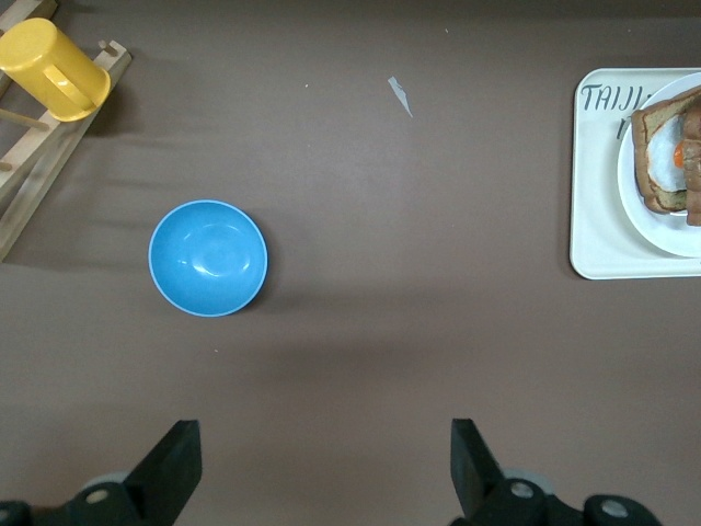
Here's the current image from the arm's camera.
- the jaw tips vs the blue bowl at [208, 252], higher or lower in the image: lower
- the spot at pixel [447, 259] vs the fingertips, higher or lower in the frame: higher
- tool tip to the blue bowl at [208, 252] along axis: 14 in
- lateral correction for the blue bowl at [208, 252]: left
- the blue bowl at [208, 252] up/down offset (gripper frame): up 2 in
